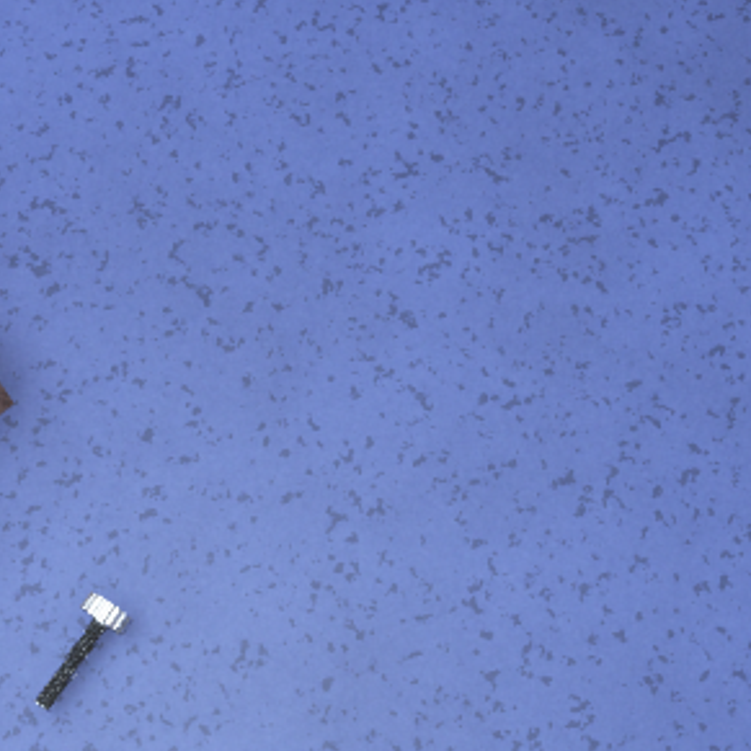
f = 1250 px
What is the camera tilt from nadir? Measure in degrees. 21
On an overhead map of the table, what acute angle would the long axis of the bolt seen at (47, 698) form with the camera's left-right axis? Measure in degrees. 58
